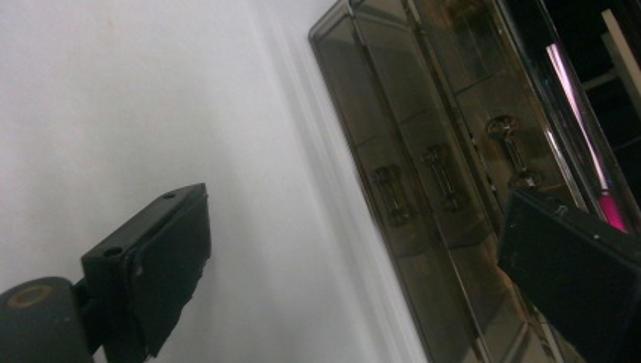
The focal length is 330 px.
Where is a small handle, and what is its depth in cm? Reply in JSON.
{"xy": [386, 173], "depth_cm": 19.2}
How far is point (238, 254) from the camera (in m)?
0.14
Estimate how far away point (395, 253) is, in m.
0.20
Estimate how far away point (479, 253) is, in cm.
16.1
